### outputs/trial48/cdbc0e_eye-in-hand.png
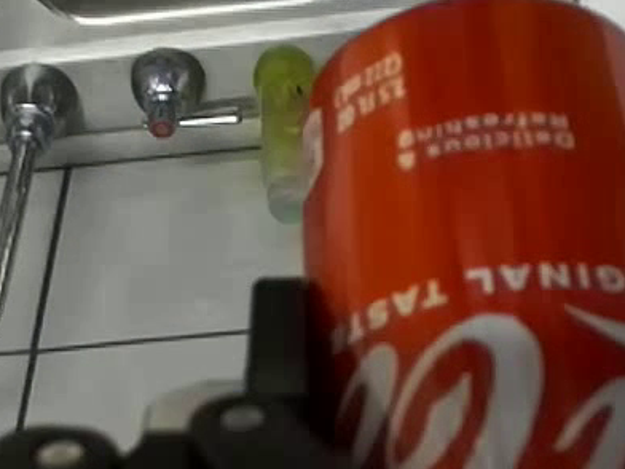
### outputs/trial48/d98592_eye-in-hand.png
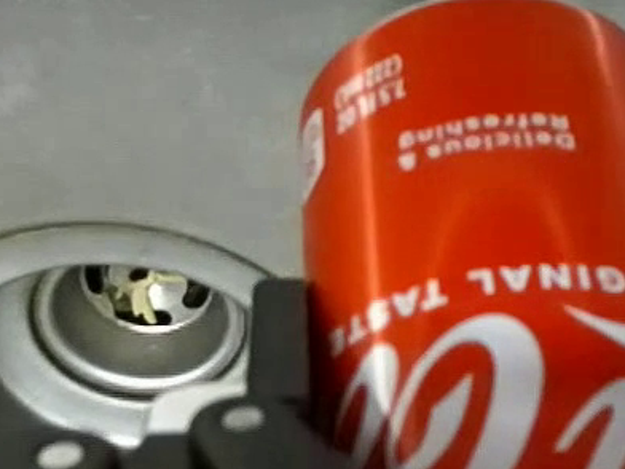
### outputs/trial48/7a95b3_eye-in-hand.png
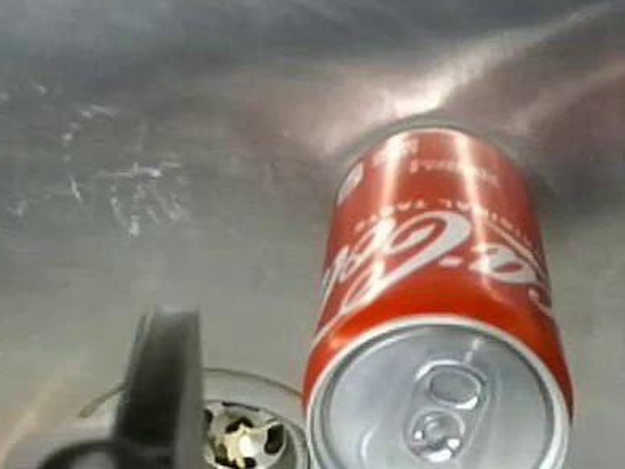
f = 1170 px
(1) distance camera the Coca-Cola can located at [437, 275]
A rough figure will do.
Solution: 0.24 m or so.
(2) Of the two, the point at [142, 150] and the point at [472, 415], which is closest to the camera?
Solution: Going with the point at [472, 415].
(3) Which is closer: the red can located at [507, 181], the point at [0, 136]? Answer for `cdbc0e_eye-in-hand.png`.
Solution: It looks like the red can located at [507, 181] is nearer.
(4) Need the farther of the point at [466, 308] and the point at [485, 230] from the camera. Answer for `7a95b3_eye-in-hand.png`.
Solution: I think the point at [485, 230].
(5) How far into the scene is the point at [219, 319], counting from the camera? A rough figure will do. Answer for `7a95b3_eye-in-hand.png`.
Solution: That's 0.34 m.
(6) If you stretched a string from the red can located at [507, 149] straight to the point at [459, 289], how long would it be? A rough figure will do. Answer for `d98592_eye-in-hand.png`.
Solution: I'd say 0.02 m.
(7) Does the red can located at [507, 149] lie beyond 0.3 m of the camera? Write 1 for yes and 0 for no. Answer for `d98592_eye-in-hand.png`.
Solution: 0
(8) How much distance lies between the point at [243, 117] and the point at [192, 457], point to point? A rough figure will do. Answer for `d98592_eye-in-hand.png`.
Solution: roughly 0.10 m
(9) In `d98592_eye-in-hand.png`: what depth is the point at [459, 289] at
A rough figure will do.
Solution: That's 0.14 m.
